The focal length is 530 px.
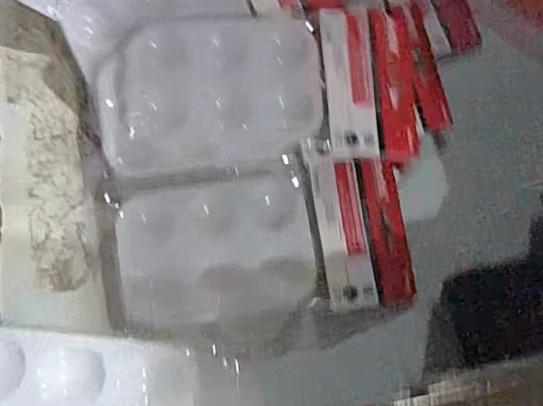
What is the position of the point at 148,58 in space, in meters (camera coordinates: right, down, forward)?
(-0.083, -0.098, 0.356)

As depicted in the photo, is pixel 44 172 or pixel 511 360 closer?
pixel 511 360

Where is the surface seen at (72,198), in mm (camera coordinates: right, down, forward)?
(-142, -3, 375)

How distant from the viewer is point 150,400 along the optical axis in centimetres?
26.5

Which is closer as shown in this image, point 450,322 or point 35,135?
point 450,322

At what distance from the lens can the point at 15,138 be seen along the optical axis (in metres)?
0.384

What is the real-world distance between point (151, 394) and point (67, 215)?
161 millimetres

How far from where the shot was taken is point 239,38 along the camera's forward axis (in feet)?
1.175

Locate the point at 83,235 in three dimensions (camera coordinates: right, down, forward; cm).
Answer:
(-13.1, 2.3, 36.7)

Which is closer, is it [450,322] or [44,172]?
[450,322]

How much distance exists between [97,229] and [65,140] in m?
0.075

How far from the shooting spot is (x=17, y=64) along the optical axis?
1.310 feet

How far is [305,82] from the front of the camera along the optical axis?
34.4cm

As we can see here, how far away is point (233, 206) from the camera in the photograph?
0.349m

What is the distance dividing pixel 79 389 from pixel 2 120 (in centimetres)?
22.3

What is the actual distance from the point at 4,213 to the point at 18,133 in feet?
0.198

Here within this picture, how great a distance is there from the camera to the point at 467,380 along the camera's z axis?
0.316 meters

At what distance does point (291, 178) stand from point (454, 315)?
137 millimetres

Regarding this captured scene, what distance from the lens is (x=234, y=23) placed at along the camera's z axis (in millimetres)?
361

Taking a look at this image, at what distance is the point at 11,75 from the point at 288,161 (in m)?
0.222

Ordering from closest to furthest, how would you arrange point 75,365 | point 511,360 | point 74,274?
point 75,365 → point 511,360 → point 74,274

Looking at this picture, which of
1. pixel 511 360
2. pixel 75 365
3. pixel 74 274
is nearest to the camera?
pixel 75 365

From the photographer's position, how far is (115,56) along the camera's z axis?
1.171 ft
